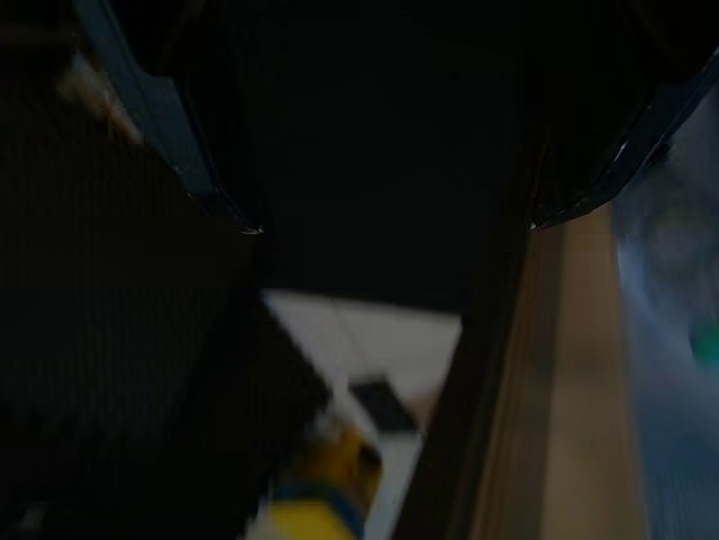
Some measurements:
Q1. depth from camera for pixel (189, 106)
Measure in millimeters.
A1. 69

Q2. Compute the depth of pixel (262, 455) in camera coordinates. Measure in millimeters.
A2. 888

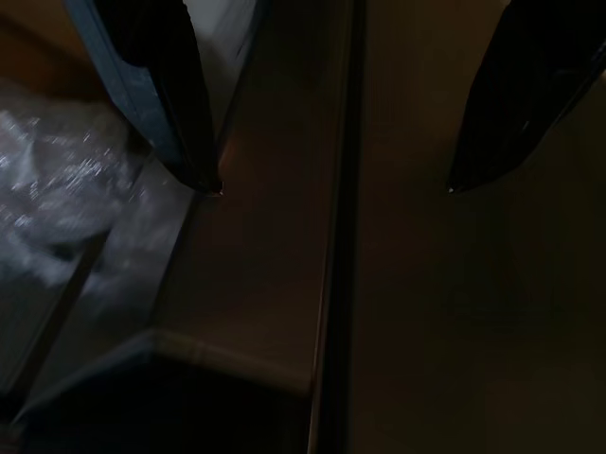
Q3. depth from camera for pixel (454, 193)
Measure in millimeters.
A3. 116

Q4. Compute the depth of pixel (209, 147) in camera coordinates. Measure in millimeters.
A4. 94

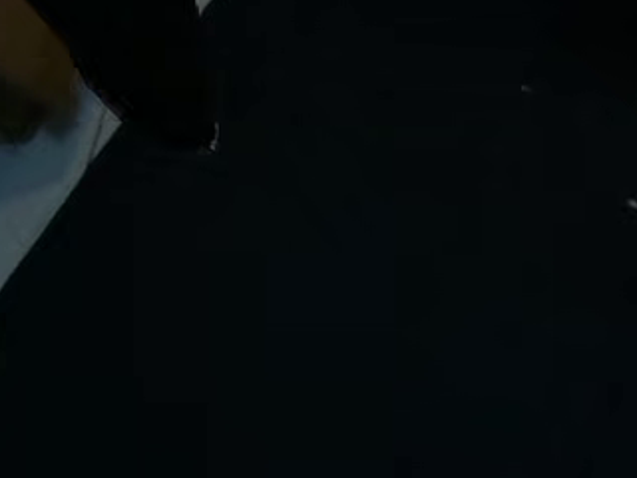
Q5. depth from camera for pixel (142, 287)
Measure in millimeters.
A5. 418

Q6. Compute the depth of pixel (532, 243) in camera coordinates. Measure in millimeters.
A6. 387

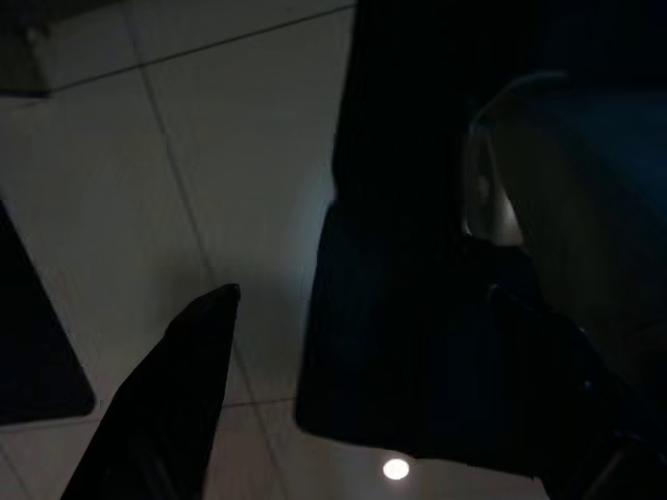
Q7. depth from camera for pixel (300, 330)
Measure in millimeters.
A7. 721

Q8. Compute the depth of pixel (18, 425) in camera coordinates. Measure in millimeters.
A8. 835

